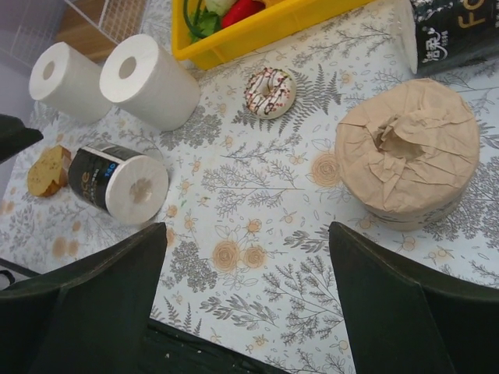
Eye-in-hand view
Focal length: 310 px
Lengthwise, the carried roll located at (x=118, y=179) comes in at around 13.8 cm.
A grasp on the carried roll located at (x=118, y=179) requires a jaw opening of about 8.9 cm.
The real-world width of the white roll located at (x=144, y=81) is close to 9.8 cm.
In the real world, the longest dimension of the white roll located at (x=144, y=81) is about 14.2 cm.
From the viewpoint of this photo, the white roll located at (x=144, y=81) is 40.4 cm away.
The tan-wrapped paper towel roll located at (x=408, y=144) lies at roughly 23.4 cm from the camera.
